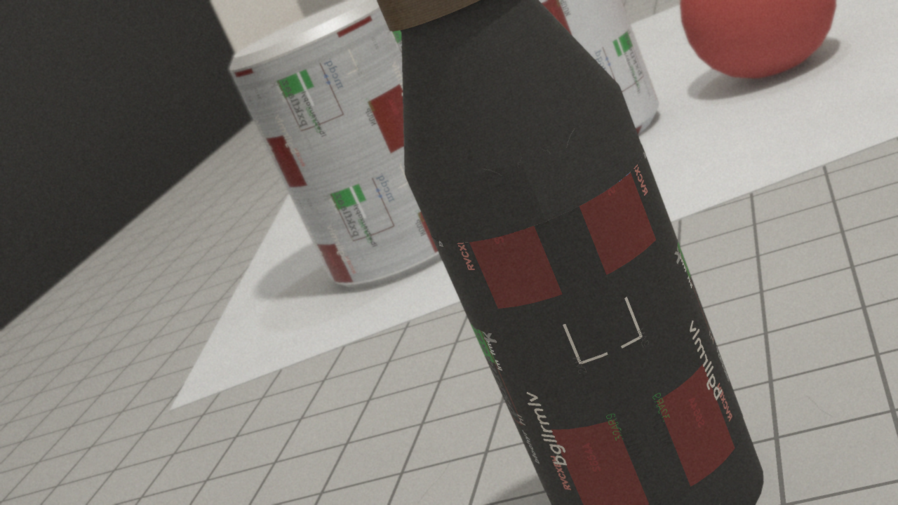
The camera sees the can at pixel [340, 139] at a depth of 462 mm.
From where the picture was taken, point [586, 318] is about 225 mm away.
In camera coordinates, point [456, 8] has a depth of 214 mm.
